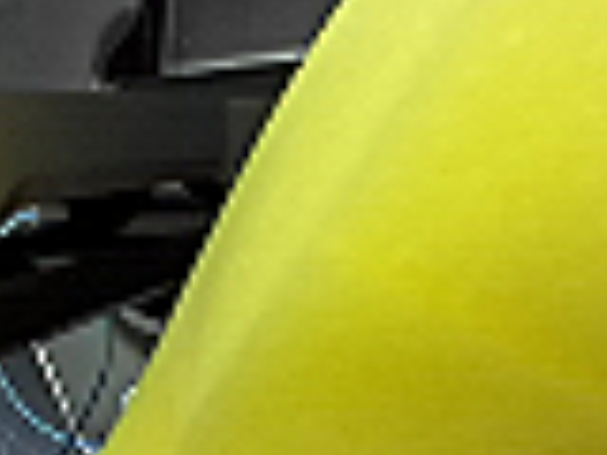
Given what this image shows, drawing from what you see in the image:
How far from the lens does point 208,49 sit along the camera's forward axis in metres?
0.498

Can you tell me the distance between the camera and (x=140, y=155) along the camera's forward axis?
211 millimetres

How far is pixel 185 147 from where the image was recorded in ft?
0.781

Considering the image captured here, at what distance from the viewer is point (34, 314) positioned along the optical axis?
190 millimetres

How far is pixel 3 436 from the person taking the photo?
0.912m

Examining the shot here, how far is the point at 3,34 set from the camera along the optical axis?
0.534 metres

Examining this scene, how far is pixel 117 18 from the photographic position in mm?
488
